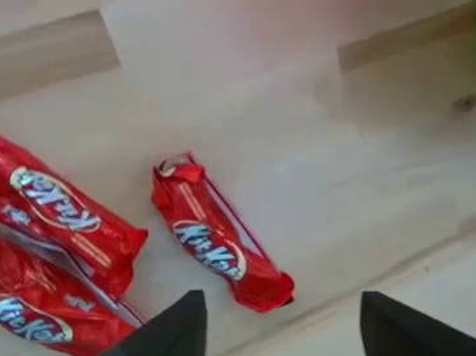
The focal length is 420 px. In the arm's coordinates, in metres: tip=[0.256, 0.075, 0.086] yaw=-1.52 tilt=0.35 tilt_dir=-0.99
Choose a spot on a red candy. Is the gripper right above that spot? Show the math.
Red candy: at (212, 235)
Spot straight below the gripper: (221, 253)
Gap right in the picture: about -0.003 m
Gap up in the picture: about 0.007 m
Picture right, in the arm's axes = (cos(yaw), sin(yaw)) = (cos(-1.52), sin(-1.52)) = (0.051, -0.999)
Picture up, in the arm's axes = (-sin(yaw), cos(yaw)) = (0.999, 0.051)
Move = gap right * picture right + gap up * picture up = -0.003 * (0.051, -0.999) + 0.007 * (0.999, 0.051) = (0.007, 0.003) m
New position = tip + move = (0.256, 0.075) + (0.007, 0.003) = (0.263, 0.078) m
Distance to move = sqrt(0.007^2 + 0.003^2) = 0.008 m
Lined up (within 0.02 m)? 0.008 < 0.02, so yes
